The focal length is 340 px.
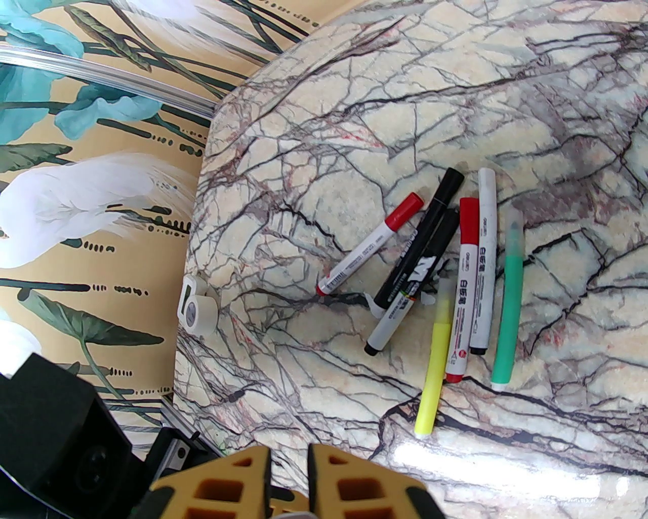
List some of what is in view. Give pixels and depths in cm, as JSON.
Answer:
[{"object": "green pen", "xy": [508, 304], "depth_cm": 20.3}, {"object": "small timer", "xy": [187, 294], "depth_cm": 59.7}, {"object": "white tape roll", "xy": [199, 313], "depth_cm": 53.3}]

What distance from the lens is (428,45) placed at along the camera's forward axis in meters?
0.29

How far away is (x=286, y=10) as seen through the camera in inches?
17.91

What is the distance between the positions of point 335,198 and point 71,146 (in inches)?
24.12

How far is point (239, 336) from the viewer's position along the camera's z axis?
0.49 meters

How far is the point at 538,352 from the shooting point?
0.611 ft

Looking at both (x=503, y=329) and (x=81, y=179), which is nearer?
(x=503, y=329)

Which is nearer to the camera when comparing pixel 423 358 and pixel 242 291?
pixel 423 358

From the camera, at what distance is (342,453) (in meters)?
0.08

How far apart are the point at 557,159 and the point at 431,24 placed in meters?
0.23

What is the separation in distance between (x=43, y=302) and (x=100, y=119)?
1.408 feet

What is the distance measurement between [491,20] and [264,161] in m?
0.39

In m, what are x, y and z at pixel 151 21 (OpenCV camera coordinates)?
(-0.269, -0.459, 0.474)

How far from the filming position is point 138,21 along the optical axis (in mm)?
468

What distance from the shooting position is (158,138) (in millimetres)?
732

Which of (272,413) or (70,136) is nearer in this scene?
(272,413)

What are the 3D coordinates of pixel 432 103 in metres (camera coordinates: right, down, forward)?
(0.139, -0.158, 0.289)

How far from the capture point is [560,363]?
6.69 inches
